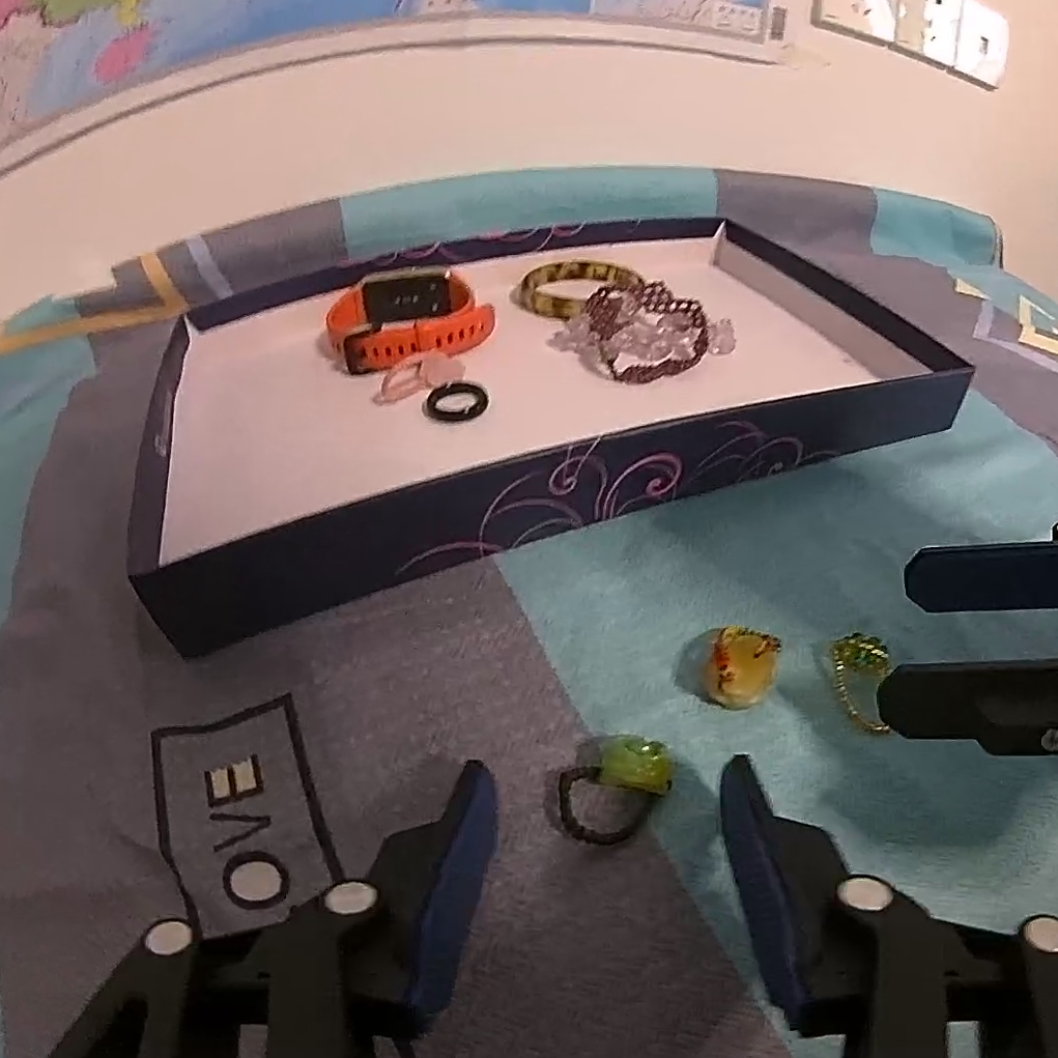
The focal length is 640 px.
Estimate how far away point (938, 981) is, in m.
0.057
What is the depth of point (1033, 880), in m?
0.118
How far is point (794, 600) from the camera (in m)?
0.170
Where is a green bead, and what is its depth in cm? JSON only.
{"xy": [630, 761], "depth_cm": 12.9}
